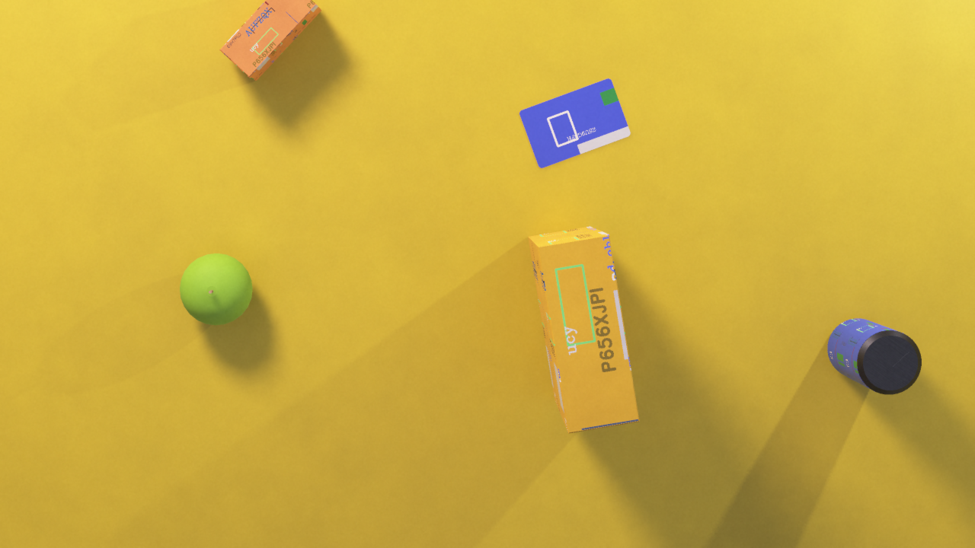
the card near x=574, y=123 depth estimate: 1.65 m.
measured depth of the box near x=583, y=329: 1.44 m.
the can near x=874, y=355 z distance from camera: 1.53 m.
